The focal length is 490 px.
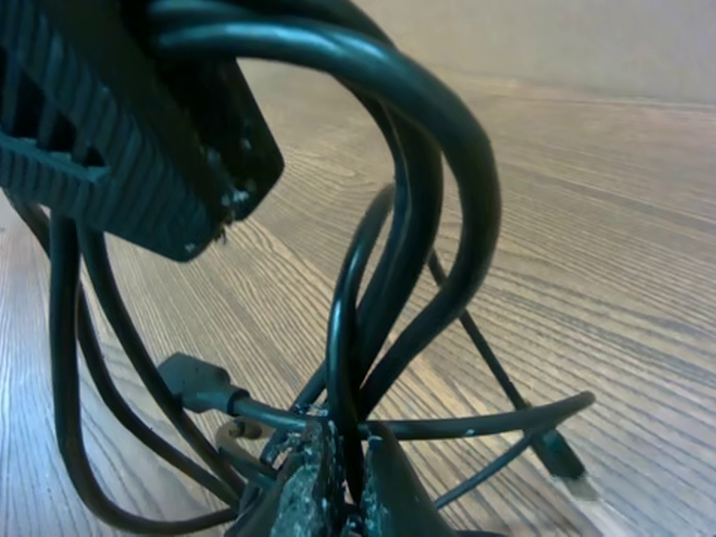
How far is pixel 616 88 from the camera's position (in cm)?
51.2

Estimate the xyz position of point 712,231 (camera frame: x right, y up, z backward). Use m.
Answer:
(0.244, 0.025, -0.329)

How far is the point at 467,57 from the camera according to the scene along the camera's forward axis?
0.672 m

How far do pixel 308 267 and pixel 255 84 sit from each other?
0.647 m

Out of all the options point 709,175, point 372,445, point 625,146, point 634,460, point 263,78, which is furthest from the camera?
point 263,78

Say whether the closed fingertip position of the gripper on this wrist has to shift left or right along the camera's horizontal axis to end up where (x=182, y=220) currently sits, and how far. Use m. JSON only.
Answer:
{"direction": "left", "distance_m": 0.022}

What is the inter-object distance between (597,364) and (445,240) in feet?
0.543

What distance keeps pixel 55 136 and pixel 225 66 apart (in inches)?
0.90

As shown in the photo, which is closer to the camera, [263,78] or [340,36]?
[340,36]

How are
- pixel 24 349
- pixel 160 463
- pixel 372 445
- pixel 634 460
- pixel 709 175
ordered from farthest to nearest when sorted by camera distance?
1. pixel 24 349
2. pixel 709 175
3. pixel 160 463
4. pixel 634 460
5. pixel 372 445

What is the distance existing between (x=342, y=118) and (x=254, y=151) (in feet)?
2.163

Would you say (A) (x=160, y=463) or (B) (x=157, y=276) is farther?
(B) (x=157, y=276)

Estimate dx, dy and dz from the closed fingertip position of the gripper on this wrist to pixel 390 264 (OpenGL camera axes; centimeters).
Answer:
(0.5, 3.5, 1.8)

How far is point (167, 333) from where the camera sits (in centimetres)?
43.6

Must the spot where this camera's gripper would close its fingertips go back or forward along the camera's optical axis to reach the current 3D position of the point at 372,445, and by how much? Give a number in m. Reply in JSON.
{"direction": "back", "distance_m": 0.017}

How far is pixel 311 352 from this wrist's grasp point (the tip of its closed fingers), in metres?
0.271

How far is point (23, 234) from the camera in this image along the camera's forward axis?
744mm

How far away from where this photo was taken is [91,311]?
19.93 inches

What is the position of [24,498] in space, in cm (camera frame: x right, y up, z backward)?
(-23.6, -16.3, -34.2)

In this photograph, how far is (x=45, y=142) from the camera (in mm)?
61

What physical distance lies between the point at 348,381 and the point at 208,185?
1.80 inches

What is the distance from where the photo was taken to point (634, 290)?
313mm

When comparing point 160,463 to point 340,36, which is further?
point 160,463

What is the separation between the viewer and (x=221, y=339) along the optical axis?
0.405 m

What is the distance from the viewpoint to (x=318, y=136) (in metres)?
0.672

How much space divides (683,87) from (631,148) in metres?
0.096

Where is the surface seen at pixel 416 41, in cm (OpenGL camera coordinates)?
(9.1, 35.2, -74.4)
